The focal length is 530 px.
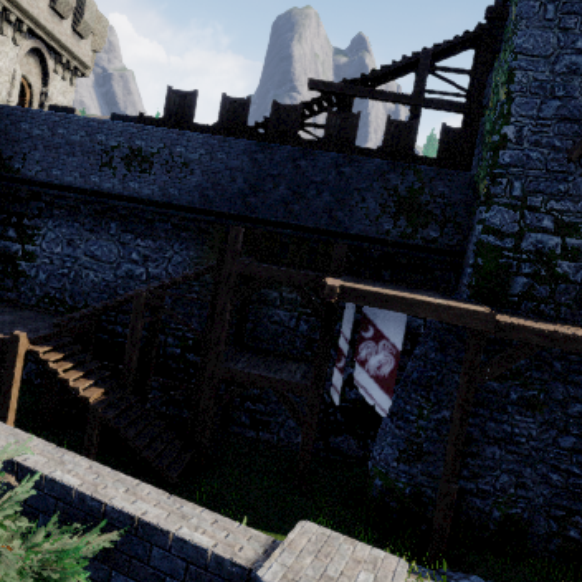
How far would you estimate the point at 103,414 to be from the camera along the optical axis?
566 inches

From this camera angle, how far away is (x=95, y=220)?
19.1 metres

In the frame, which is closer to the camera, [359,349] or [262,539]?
[262,539]

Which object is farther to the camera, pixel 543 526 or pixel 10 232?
pixel 10 232

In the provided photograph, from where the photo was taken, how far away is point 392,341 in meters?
13.3

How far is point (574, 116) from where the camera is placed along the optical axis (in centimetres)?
1431

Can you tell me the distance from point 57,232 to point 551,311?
16853 mm

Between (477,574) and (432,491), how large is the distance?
7.03ft

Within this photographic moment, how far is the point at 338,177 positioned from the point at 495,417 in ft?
28.5

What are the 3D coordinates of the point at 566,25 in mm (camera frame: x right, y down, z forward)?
(7572, -7345, 14164)

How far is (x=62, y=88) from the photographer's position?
2505 cm

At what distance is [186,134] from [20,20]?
336 inches

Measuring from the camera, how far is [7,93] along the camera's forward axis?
66.6 ft

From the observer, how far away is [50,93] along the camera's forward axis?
23579mm

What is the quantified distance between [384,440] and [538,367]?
15.2ft

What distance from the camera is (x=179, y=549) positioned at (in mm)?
4686

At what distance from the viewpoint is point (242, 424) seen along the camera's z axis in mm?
19226

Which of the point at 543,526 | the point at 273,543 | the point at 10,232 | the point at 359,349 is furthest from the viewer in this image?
the point at 10,232

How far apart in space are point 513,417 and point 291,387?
6003 mm

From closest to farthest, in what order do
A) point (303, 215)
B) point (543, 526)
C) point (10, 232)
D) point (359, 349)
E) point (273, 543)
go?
point (273, 543), point (359, 349), point (543, 526), point (303, 215), point (10, 232)

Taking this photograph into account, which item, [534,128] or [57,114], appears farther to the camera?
[57,114]

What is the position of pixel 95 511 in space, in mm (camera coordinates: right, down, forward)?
(-1814, 2014, 5027)

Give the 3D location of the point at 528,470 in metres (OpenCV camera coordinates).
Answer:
(6.21, 4.63, 14.39)
